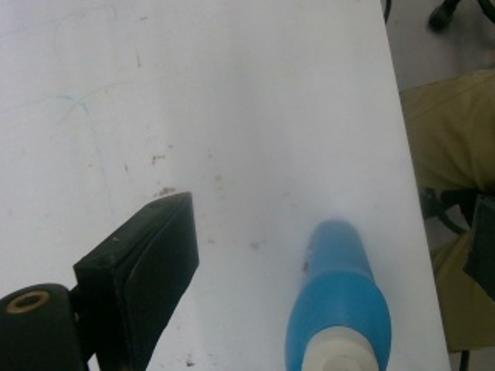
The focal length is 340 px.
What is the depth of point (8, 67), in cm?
34.3
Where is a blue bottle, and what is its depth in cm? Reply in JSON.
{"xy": [340, 303], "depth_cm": 16.2}
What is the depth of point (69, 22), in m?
0.33
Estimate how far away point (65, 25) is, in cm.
33.5
